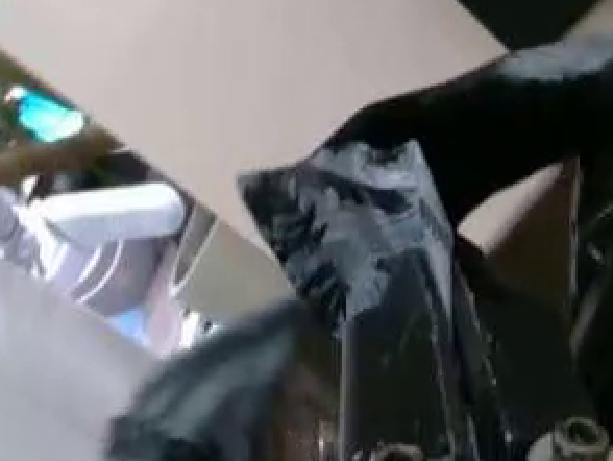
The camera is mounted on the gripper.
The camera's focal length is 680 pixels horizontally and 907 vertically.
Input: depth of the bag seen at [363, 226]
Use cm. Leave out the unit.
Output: 12.8
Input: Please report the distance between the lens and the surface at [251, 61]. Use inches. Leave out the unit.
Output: 26.1
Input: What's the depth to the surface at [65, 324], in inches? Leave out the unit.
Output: 50.1
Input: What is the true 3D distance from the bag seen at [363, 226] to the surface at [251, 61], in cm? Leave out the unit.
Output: 55.2
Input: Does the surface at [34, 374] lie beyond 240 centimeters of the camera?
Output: No
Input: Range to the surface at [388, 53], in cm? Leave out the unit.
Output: 61.1
